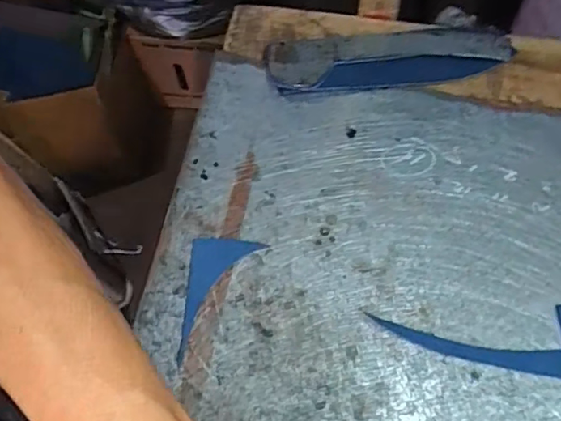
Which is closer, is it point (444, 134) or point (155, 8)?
point (444, 134)

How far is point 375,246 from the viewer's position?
0.446 m

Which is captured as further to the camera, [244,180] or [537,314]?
[244,180]

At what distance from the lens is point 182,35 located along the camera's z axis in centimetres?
137.5

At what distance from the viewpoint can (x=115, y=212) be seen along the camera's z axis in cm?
160.5

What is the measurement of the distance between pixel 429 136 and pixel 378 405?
228 millimetres

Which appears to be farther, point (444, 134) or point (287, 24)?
point (287, 24)

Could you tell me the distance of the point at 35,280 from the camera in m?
0.226

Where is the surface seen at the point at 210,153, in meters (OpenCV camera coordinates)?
(-0.059, -0.049, 0.483)

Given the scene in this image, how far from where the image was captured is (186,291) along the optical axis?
430 mm

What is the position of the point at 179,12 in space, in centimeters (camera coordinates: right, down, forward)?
(-23.5, -46.0, 131.8)

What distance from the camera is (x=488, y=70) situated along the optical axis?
1.717 ft

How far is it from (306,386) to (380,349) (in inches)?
2.38

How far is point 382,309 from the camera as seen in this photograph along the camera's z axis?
0.424 metres

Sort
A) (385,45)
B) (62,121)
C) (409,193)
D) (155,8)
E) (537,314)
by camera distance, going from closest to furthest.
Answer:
(537,314) < (409,193) < (385,45) < (155,8) < (62,121)

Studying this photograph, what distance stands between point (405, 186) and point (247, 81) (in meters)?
0.169

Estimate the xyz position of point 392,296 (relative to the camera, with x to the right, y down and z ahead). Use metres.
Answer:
(0.084, 0.065, 0.428)

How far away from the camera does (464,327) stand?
1.367 feet

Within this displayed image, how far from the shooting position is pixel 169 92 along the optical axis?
158.2cm

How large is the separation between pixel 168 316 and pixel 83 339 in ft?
0.619

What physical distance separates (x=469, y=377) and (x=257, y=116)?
271mm

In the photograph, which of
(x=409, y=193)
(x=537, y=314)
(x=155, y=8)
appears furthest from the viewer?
(x=155, y=8)

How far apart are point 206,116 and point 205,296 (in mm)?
161
